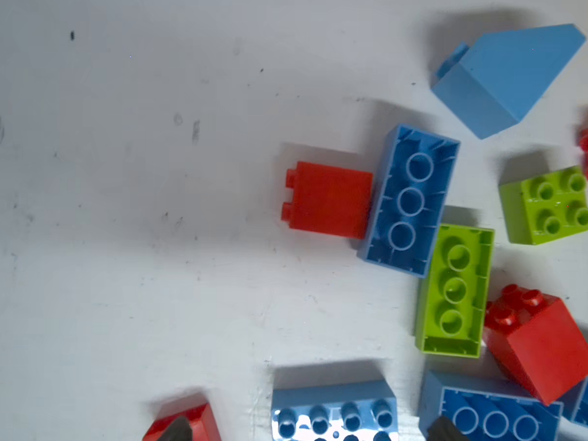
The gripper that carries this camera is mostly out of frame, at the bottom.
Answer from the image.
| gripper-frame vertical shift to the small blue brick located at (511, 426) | Down 6.5 centimetres |
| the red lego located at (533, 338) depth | 15.6 centimetres |
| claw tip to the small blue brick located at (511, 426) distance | 13.2 centimetres |
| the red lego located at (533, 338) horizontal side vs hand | Right |
